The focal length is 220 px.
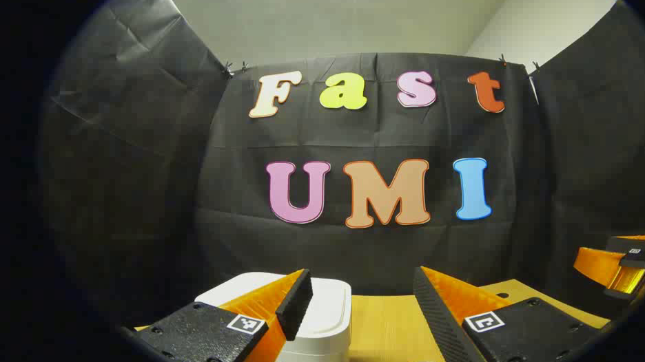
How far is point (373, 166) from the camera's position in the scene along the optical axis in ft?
2.764

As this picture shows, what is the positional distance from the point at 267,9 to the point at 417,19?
1349 mm

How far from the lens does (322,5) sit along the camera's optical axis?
4.164 feet

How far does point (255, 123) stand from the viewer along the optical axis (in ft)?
3.366

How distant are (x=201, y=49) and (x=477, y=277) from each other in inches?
67.55

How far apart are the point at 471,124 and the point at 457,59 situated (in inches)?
17.25

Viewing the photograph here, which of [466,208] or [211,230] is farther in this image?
[211,230]

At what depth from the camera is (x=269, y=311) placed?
0.091 metres

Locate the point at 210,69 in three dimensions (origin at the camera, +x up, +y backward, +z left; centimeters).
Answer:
(63.9, -91.5, 63.5)

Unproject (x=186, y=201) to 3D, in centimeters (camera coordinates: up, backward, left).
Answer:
(-12.4, -91.8, 67.3)

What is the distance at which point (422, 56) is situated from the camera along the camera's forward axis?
841 mm

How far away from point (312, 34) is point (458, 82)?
1600 millimetres

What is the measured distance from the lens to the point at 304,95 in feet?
3.237

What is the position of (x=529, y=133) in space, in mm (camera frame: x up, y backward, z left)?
(210, -582, -854)

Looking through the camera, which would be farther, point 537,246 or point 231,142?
point 231,142

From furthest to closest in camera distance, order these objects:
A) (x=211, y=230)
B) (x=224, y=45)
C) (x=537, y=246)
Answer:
(x=224, y=45) > (x=211, y=230) > (x=537, y=246)

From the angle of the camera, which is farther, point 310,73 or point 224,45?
point 224,45

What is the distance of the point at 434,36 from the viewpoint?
55.34 inches

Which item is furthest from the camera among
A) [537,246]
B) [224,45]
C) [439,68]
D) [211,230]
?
[224,45]

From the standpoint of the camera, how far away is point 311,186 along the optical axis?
0.904 meters

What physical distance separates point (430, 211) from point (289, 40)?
2.167 m

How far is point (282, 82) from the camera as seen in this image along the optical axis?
3.406ft

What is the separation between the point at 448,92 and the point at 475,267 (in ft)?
2.898
